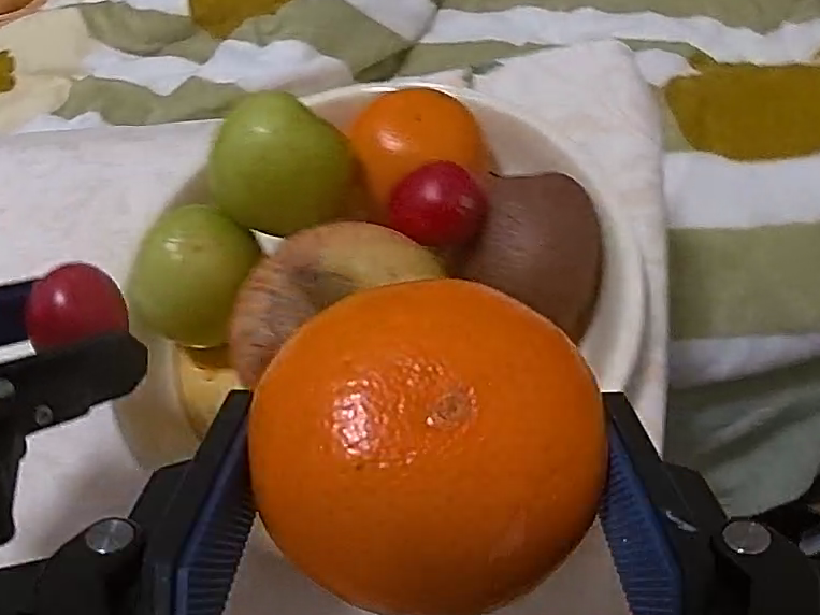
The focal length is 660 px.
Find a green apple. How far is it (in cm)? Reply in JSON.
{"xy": [281, 169], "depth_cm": 22.0}
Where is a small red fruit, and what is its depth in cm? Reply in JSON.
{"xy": [435, 202], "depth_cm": 21.3}
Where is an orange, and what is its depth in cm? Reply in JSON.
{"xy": [430, 426], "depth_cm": 8.7}
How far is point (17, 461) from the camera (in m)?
0.115
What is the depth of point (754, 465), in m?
0.496
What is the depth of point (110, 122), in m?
0.641
